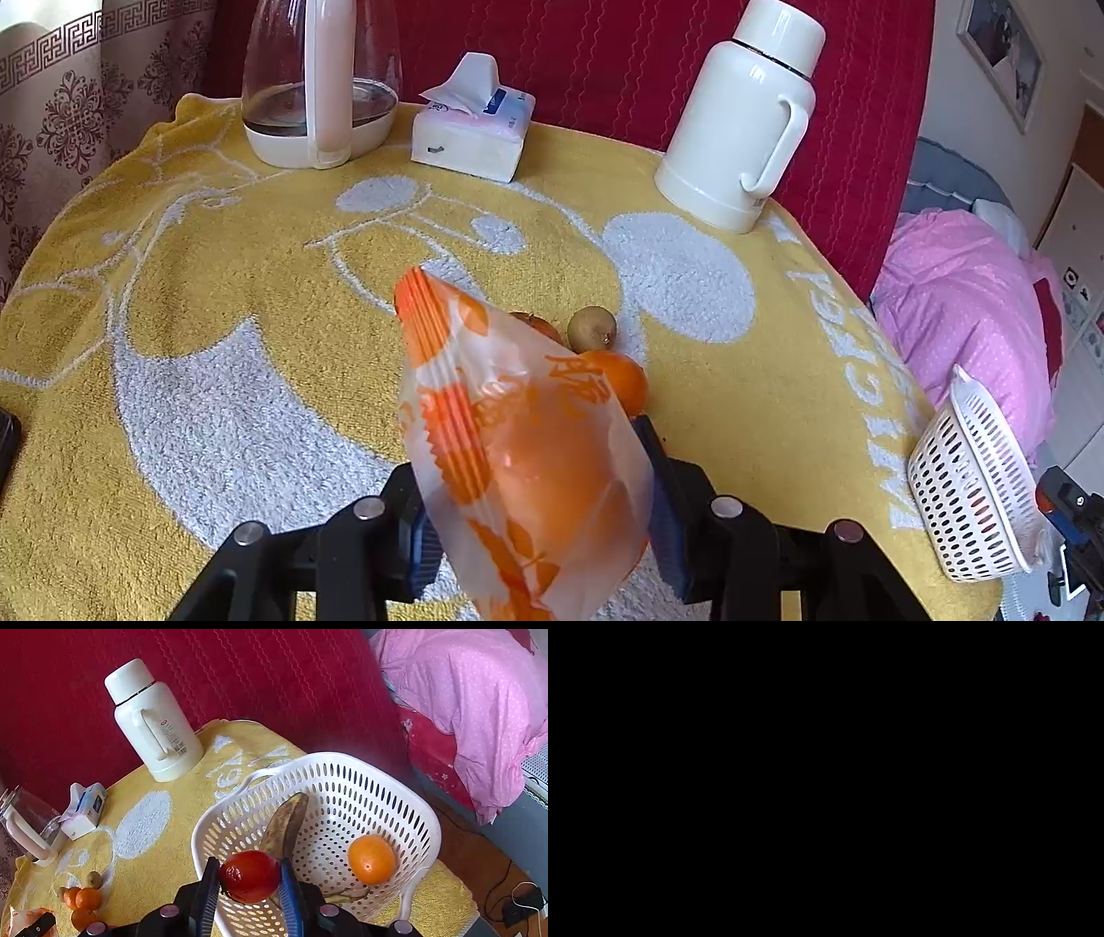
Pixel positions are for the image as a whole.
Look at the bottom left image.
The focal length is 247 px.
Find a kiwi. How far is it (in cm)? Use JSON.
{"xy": [94, 880], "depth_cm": 31.1}
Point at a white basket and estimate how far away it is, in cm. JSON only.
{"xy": [389, 785], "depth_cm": 17.2}
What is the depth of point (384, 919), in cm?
15.9
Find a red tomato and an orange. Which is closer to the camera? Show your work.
Red tomato: pixel (249, 875), depth ~ 11.5 cm
Orange: pixel (371, 859), depth ~ 17.0 cm
Depths: 11.5 < 17.0
Closer to the camera: red tomato
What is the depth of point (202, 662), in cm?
76.6
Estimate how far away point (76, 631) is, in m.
0.603
